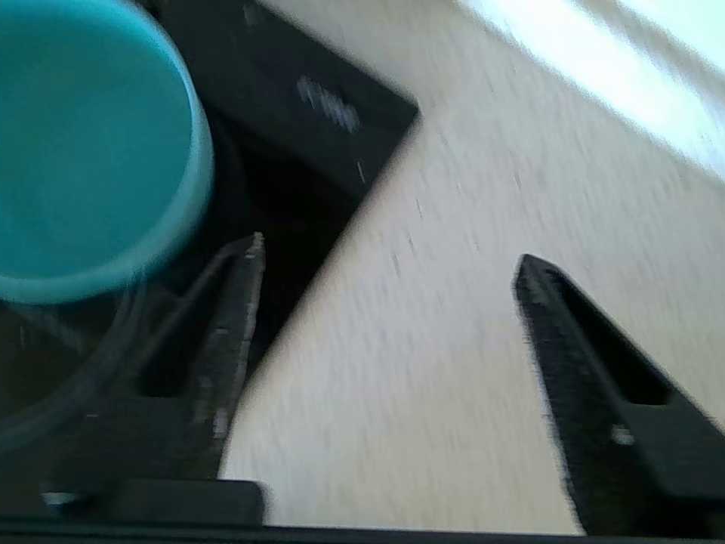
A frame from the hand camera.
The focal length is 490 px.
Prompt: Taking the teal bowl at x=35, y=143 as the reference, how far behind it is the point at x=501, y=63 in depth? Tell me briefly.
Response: By about 0.049 metres.

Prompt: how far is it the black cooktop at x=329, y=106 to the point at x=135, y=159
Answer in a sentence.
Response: The distance is about 0.099 metres.

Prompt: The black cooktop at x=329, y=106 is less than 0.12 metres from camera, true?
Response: no

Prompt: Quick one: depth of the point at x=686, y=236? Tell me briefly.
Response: Roughly 0.272 metres from the viewpoint.

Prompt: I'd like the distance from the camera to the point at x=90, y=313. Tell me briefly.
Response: Looks like 0.234 metres.

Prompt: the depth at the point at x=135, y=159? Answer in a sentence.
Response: Its depth is about 0.226 metres.

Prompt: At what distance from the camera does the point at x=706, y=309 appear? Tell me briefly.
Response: Roughly 0.271 metres.

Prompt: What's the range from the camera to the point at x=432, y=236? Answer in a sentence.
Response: The camera is 0.257 metres from the point at x=432, y=236.

